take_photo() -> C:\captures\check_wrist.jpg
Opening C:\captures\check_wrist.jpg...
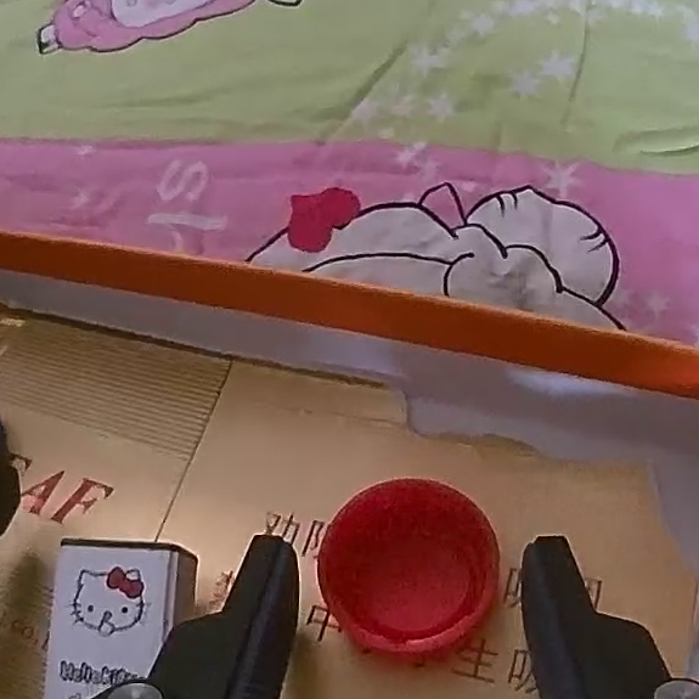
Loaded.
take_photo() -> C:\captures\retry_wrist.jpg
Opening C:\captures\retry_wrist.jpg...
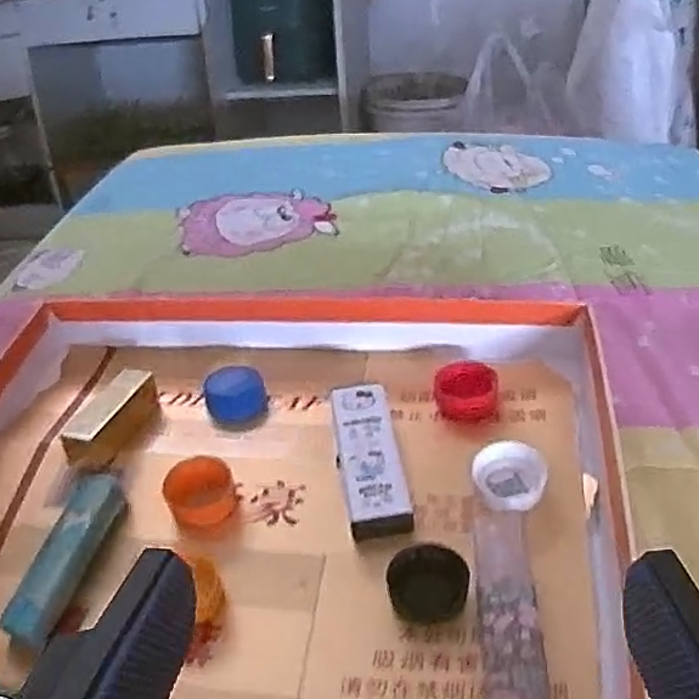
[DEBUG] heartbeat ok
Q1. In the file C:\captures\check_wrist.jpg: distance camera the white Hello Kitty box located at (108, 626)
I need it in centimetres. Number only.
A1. 11.3

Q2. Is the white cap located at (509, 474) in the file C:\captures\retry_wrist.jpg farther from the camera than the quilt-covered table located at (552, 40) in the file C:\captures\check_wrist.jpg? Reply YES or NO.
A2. YES

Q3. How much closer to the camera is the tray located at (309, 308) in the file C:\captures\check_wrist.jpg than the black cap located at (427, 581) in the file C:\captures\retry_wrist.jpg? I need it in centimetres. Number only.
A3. 12.5

